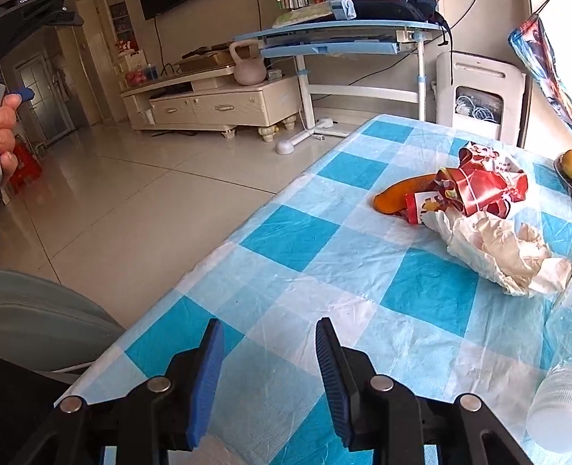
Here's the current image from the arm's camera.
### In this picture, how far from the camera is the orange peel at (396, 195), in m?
0.223 m

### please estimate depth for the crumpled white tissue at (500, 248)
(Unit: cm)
14.1 cm

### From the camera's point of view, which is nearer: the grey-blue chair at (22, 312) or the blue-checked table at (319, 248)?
the blue-checked table

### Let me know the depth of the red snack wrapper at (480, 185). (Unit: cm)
16.5 cm

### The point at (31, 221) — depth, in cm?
142.9 cm

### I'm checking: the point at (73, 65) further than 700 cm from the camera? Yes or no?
no

